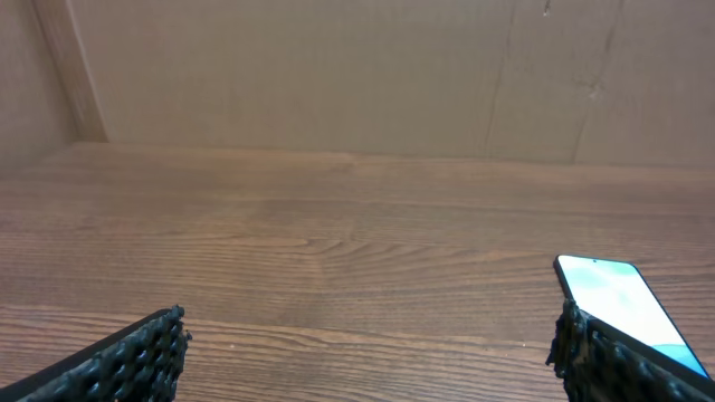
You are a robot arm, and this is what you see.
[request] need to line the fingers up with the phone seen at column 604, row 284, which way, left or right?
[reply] Right.
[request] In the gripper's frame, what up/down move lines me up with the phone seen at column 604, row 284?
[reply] 146 millimeters down.
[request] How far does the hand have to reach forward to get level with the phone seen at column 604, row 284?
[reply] Approx. 200 millimeters.
